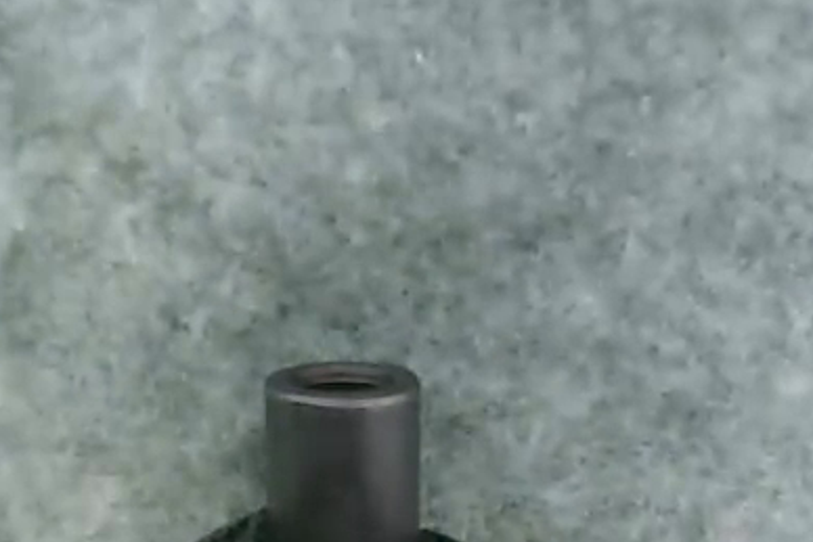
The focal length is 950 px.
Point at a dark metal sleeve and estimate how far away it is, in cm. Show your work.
Position in the image: (344, 419)
Edges: (269, 520), (418, 520)
Apparent size = 418 − 269 = 149 px
Real size ≈ 1.8 cm
Depth = focal length × real size ÷ apparent size = 950 × 1.8 ÷ 149 = 11.5 cm
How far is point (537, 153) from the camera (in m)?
0.12
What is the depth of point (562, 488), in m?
0.13
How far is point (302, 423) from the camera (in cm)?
10.8
